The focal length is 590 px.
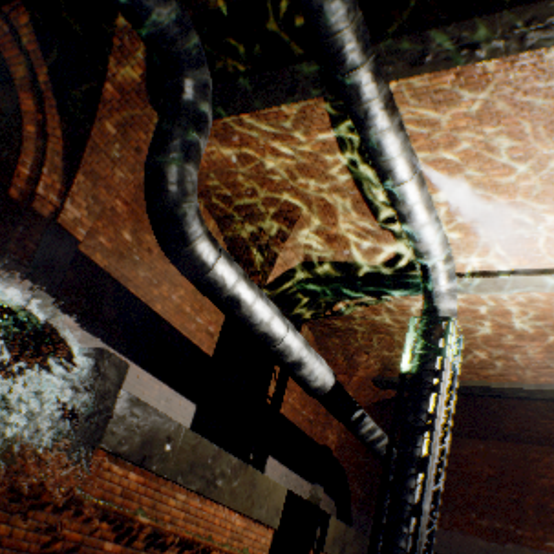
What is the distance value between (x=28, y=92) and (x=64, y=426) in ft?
16.5

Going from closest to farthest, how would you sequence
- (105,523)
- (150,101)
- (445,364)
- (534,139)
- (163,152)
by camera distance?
1. (105,523)
2. (163,152)
3. (534,139)
4. (150,101)
5. (445,364)

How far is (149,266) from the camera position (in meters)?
10.2

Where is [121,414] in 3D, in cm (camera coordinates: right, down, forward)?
(-173, 154, 634)

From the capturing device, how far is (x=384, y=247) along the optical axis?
433 inches

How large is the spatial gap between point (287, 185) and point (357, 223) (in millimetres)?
1451

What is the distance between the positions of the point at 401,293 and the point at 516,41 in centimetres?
577

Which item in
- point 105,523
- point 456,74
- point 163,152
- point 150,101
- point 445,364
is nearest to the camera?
point 105,523

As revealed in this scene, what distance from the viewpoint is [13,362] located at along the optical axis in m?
5.21

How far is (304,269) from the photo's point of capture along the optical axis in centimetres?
1219

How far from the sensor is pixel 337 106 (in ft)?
27.3

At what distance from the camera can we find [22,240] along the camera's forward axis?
7.96 meters

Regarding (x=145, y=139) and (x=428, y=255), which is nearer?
(x=145, y=139)

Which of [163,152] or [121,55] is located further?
[121,55]

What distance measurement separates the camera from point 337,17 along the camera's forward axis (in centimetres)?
668

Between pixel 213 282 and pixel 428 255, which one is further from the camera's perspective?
pixel 428 255

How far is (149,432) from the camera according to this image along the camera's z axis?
6.70m

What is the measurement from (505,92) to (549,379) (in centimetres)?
850

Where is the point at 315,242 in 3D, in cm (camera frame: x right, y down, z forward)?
(73, -63, 1150)

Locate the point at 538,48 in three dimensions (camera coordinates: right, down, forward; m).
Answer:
(2.79, -2.40, 6.63)

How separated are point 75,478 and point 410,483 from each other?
5259 millimetres

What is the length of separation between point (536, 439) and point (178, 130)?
15352 millimetres

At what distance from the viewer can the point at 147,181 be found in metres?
7.00
